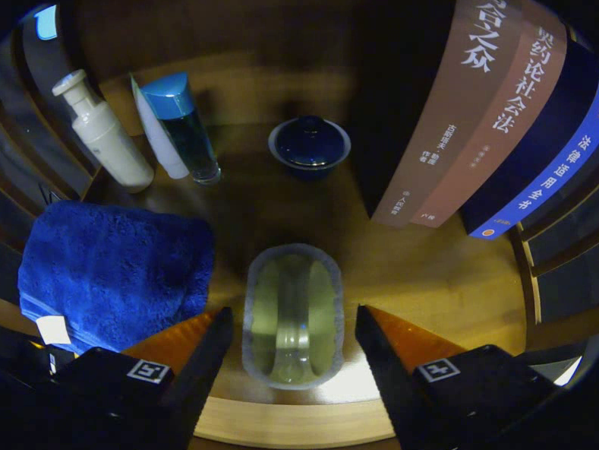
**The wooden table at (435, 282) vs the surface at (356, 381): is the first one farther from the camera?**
yes

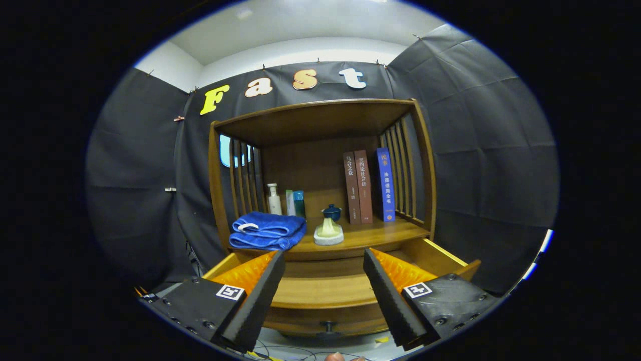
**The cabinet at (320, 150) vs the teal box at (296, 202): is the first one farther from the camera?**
yes

